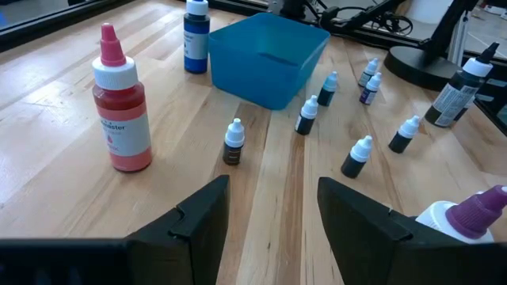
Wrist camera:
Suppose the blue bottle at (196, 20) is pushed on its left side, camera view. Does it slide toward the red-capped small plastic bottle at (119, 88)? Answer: no
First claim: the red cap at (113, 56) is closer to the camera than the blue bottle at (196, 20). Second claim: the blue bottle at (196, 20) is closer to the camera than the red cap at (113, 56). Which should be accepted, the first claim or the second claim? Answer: the first claim
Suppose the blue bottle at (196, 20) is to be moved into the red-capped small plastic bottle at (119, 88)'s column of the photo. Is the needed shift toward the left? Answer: yes
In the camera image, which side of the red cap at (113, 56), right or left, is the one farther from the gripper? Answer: left
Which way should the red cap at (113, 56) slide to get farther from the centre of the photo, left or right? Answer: left
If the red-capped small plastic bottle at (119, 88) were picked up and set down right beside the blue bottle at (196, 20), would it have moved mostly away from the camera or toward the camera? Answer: away from the camera
